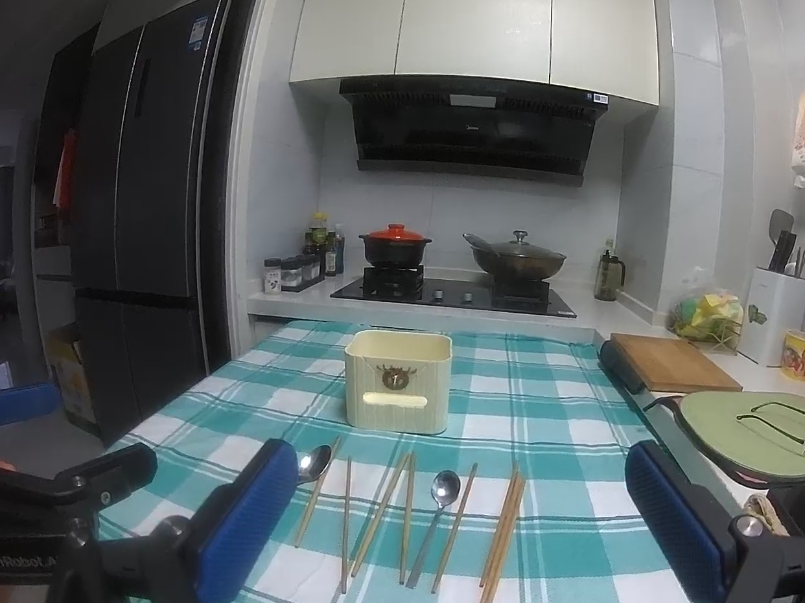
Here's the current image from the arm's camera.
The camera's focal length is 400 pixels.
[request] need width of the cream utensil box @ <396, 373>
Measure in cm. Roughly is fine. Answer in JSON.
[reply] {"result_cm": 15}
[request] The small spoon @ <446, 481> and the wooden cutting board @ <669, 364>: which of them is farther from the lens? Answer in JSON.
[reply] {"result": "wooden cutting board"}
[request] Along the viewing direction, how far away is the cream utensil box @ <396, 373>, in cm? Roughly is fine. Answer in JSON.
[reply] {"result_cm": 57}
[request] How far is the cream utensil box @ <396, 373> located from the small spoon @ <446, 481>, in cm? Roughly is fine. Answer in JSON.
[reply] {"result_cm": 18}
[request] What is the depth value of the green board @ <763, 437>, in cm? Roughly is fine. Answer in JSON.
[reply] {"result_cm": 45}
